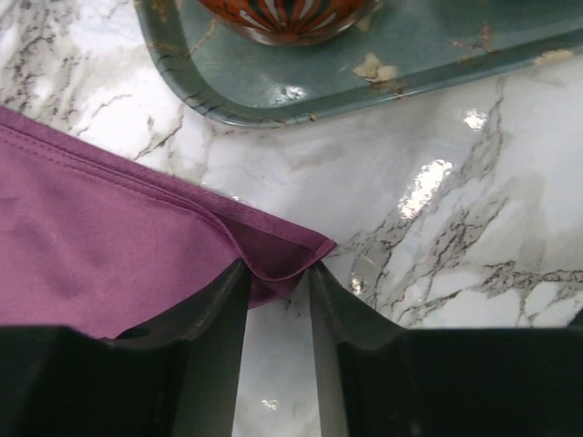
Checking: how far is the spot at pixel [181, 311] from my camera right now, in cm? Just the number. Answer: 8.9
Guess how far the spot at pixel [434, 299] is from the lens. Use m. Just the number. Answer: 0.155
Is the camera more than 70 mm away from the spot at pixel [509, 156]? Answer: yep
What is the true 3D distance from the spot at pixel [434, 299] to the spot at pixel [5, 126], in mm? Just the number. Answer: 200
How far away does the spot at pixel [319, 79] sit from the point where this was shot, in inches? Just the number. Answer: 5.7
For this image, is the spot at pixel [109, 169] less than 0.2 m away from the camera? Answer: yep
